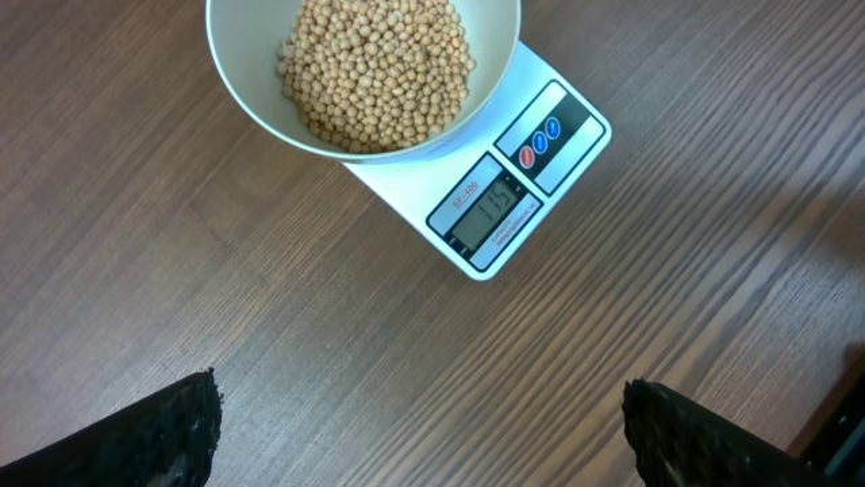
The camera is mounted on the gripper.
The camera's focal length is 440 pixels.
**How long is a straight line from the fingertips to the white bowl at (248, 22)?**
25.0 cm

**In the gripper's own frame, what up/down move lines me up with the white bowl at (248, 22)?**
Up: 7.7 cm

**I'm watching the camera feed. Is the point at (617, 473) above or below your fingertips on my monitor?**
Below

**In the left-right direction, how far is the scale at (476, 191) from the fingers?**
Right: 3.0 cm

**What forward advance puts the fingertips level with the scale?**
22.0 cm

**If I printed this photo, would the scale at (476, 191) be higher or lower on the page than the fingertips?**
Higher

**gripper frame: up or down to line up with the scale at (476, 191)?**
Down

